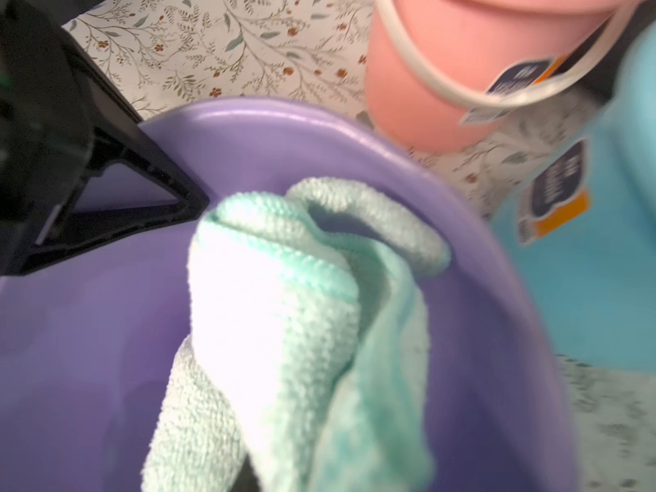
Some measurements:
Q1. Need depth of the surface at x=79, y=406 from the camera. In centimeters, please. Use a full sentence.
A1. The surface at x=79, y=406 is at a depth of 13.7 centimeters.

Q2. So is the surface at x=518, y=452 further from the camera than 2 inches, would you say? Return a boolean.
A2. true

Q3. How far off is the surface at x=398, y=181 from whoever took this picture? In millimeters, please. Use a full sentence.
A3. Measured from the camera, the surface at x=398, y=181 is 106 millimeters away.

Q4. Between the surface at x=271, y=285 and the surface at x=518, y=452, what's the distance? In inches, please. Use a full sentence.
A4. The estimated distance from the surface at x=518, y=452 to the surface at x=271, y=285 is 4.0 inches.

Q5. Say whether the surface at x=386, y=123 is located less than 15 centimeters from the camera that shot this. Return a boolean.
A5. false

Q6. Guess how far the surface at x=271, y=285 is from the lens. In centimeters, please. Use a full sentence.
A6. The camera sees the surface at x=271, y=285 at a depth of 6.4 centimeters.

